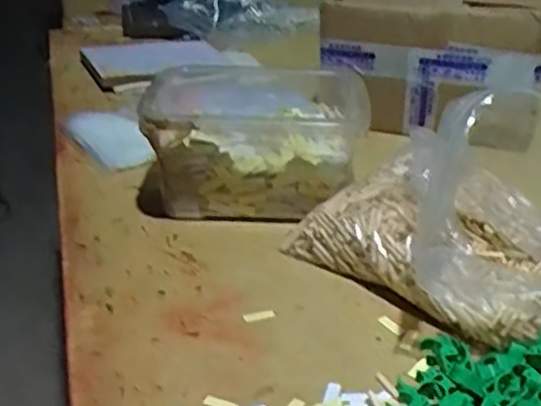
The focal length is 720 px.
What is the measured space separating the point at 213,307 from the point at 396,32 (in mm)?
470

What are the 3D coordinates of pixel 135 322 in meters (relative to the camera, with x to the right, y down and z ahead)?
(-0.116, 0.103, 0.619)

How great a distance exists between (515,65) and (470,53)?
5.8 cm

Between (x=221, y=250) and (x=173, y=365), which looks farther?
(x=221, y=250)

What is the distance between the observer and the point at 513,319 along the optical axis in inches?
22.92

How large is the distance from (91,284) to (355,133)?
0.30 metres

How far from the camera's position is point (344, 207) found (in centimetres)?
68.8

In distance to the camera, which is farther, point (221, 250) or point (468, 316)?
point (221, 250)

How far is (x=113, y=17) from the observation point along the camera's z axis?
1.43m

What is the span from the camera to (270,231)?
73.5 cm

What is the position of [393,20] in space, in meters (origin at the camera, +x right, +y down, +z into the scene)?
(0.156, -0.230, 0.913)

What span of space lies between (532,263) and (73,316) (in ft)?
1.37

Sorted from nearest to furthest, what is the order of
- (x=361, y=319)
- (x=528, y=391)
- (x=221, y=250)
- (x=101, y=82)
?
(x=528, y=391), (x=361, y=319), (x=221, y=250), (x=101, y=82)

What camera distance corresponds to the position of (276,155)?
2.568 feet

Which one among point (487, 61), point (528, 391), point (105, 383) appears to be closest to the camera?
point (528, 391)

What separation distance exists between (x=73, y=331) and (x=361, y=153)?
38.5 centimetres

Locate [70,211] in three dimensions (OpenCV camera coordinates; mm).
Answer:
(-217, 10, 789)

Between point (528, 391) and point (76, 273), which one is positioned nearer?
point (528, 391)

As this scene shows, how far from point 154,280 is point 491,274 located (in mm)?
308

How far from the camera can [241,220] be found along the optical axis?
76.5 cm

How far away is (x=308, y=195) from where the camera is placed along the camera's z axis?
2.471 feet

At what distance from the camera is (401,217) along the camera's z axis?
65.5 centimetres

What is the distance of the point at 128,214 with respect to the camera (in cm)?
77.3
